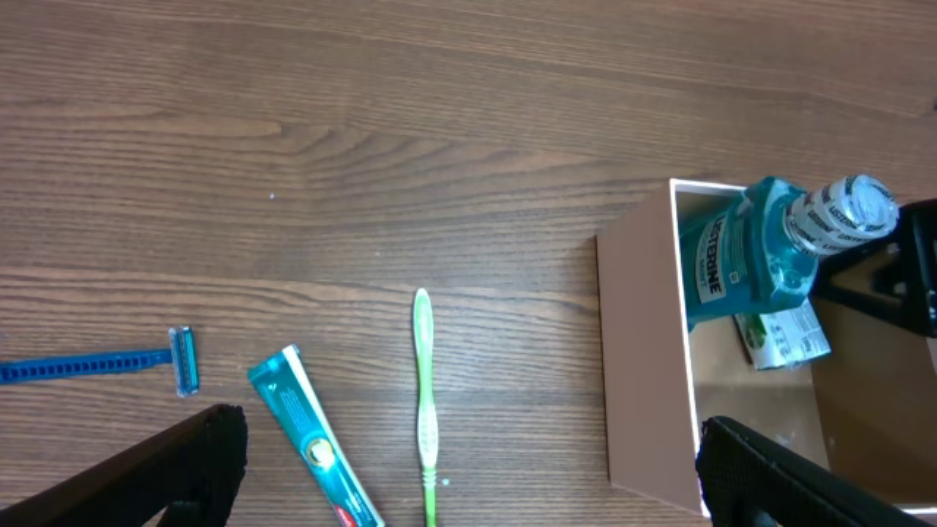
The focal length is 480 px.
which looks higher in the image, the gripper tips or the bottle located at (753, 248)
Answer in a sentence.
The bottle located at (753, 248) is higher in the image.
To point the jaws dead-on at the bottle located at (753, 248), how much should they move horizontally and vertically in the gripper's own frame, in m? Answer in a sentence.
Aligning the claw with the bottle located at (753, 248) in the gripper frame takes 0.152 metres right and 0.031 metres down.
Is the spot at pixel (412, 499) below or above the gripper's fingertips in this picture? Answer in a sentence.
The spot at pixel (412, 499) appears below the gripper's fingertips in the picture.
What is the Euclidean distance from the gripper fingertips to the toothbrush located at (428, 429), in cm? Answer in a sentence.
The toothbrush located at (428, 429) sits 22.5 centimetres from the gripper's fingertips.
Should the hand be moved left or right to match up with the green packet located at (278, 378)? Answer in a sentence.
With the gripper as reference, the green packet located at (278, 378) sits to the left.
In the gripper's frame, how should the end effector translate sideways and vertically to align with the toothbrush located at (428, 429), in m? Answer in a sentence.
The in-plane displacement from the gripper axis to the toothbrush located at (428, 429) amounts to 0.027 metres left and 0.158 metres down.
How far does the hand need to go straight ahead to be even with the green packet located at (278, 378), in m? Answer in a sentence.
Projected onto the approach axis, the distance from the fingertips to the green packet located at (278, 378) comes to 0.167 metres.
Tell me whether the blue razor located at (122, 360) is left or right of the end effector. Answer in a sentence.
With the gripper as reference, the blue razor located at (122, 360) sits to the left.
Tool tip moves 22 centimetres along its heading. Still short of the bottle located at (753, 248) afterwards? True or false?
false
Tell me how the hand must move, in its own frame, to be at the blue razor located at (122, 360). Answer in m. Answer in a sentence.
The TCP reaches the blue razor located at (122, 360) after a tool-frame translation of 0.215 metres left, 0.110 metres down and 0.165 metres forward.
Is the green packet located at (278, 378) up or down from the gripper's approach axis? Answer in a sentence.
For pointing at the green packet located at (278, 378), the required vertical shift in the gripper's own frame is down.
